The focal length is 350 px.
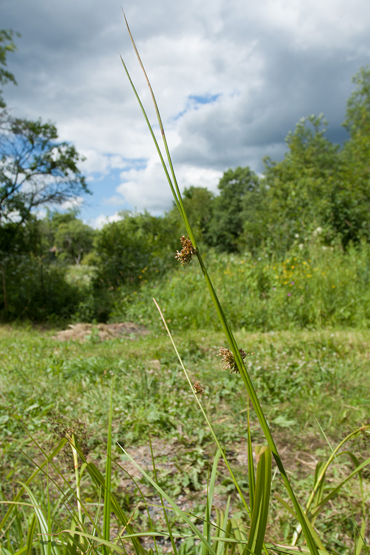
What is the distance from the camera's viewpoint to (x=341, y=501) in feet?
5.78

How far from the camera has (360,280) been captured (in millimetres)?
5703

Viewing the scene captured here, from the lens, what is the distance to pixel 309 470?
2014mm

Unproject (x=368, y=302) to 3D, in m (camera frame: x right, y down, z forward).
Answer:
(2.64, 0.36, 5.00)

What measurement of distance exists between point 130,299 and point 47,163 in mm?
4460

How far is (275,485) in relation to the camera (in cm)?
179

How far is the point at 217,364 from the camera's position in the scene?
3.35 meters

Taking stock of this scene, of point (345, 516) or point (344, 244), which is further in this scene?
point (344, 244)

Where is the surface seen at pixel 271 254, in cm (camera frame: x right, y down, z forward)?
(185, -49, 745)

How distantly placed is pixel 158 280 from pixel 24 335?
2748 millimetres

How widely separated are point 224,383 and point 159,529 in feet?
4.85

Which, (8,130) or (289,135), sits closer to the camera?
(8,130)

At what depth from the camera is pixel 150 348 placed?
378cm

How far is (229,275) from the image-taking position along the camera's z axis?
6199 millimetres

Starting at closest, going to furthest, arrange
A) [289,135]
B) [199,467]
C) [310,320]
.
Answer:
[199,467], [310,320], [289,135]

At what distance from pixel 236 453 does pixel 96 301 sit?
4.96 metres

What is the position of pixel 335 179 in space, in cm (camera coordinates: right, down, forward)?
(427, -276, 984)

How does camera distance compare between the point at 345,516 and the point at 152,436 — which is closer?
the point at 345,516

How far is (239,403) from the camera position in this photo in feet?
8.73

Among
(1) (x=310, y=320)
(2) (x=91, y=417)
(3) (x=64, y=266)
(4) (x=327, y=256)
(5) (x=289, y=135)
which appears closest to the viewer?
(2) (x=91, y=417)

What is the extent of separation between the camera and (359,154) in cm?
1514

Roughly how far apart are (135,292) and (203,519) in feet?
20.1

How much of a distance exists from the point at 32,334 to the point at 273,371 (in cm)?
387
